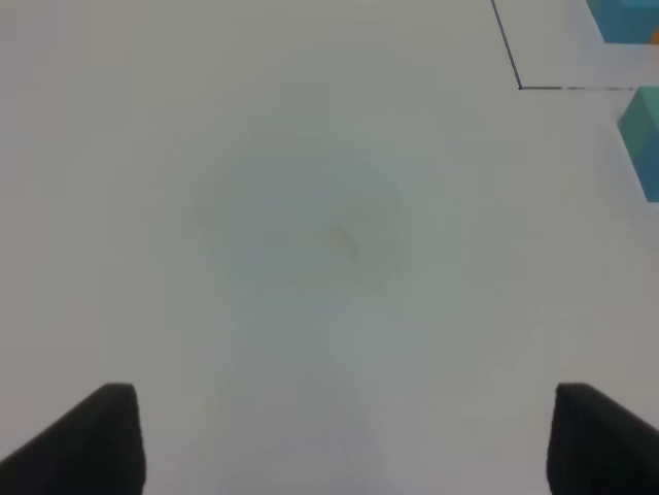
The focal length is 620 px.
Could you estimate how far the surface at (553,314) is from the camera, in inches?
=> 15.8 inches
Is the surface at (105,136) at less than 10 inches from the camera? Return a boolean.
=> false
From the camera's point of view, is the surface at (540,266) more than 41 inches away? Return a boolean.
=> false
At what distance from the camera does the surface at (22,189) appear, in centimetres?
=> 42.9 centimetres
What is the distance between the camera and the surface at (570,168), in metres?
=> 0.475 metres
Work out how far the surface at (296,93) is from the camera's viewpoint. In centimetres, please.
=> 50.1 centimetres
